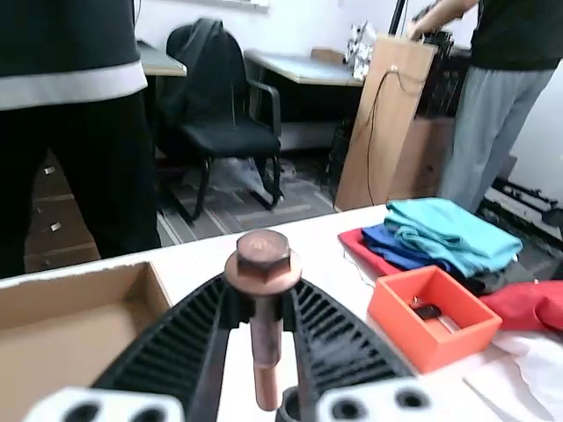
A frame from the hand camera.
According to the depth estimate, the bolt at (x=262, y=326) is 4.9 inches from the camera.
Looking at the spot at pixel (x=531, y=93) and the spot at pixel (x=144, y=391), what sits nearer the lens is the spot at pixel (x=144, y=391).
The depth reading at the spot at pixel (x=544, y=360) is 15.7 inches.
